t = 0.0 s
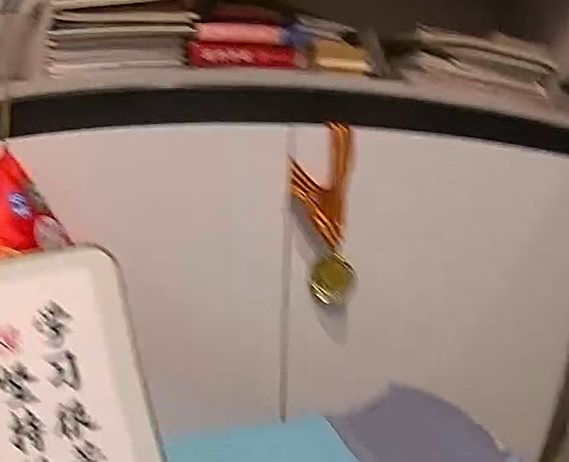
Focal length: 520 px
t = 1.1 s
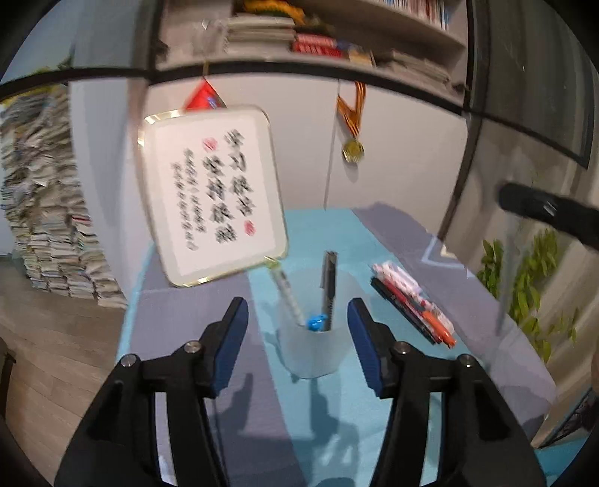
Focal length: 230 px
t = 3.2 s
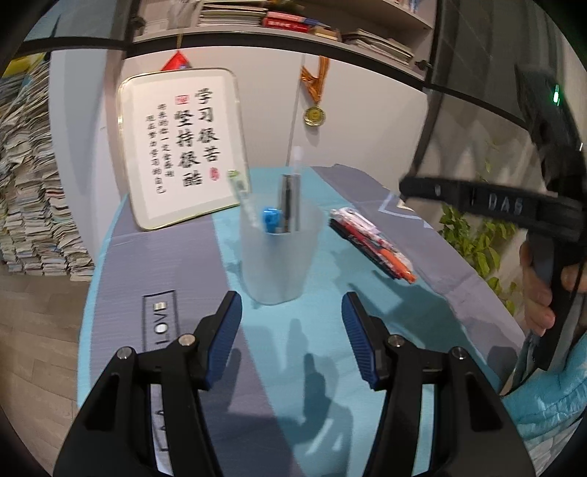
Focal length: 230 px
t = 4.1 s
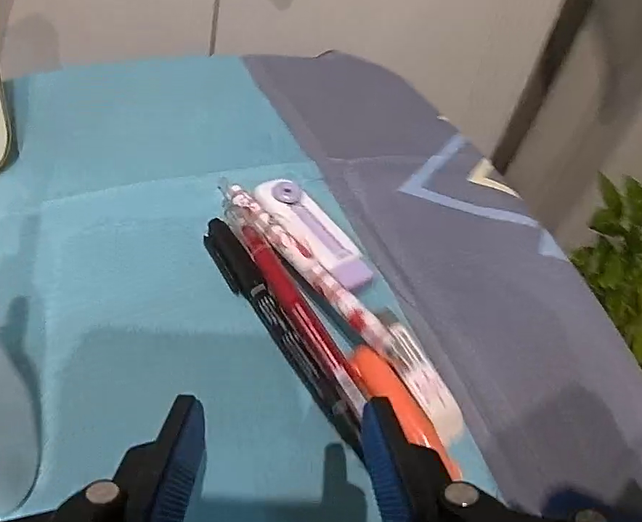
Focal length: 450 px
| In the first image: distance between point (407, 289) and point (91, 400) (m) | 0.494 |
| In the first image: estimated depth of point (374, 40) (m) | 0.836 |
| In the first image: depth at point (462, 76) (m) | 0.803 |
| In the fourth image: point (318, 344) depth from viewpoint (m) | 0.175 |
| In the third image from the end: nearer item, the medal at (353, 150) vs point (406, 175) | medal at (353, 150) |
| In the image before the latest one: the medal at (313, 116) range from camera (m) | 0.592 |
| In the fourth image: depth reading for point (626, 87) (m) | 0.577 |
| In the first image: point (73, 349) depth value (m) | 0.339 |
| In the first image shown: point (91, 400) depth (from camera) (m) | 0.335 |
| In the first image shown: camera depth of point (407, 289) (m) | 0.718 |
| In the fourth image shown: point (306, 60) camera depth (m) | 0.396 |
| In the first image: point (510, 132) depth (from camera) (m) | 0.735 |
